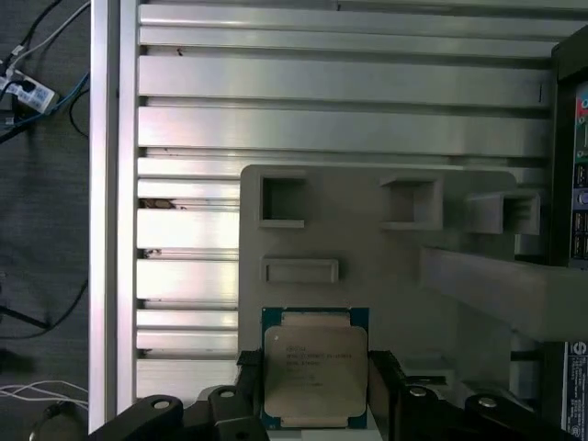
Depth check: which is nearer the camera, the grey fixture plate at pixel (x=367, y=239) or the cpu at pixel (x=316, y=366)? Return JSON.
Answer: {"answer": "cpu"}
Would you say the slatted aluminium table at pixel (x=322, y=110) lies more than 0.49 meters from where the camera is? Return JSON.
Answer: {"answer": false}
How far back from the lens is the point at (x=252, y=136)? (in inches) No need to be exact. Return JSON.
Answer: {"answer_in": 11}
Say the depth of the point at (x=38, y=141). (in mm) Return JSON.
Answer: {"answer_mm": 1081}
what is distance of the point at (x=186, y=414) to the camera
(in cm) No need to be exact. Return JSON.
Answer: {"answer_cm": 10}
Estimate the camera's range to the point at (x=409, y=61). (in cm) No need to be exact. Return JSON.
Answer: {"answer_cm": 29}
